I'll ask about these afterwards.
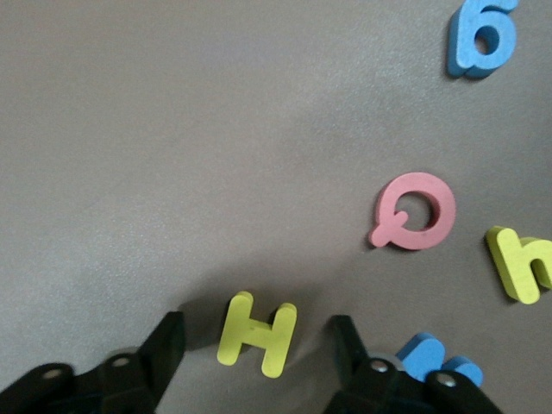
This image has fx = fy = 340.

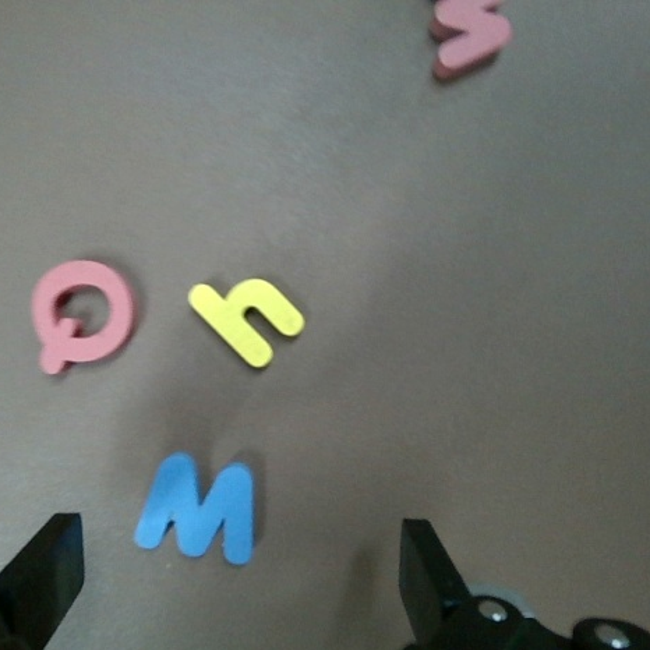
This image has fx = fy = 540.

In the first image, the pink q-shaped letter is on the right.
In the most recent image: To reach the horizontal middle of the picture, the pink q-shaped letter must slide right.
